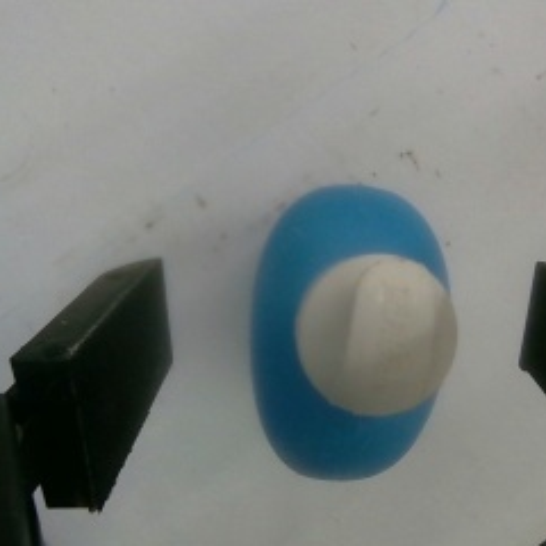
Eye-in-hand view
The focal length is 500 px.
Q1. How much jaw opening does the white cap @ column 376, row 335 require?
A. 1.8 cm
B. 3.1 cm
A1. B. 3.1 cm

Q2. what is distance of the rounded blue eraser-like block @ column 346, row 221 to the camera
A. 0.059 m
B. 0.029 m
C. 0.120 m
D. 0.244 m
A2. C. 0.120 m

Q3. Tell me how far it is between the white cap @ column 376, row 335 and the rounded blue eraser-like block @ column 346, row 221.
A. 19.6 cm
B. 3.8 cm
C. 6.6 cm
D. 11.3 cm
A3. B. 3.8 cm

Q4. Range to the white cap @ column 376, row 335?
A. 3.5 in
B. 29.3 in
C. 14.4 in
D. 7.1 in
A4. A. 3.5 in

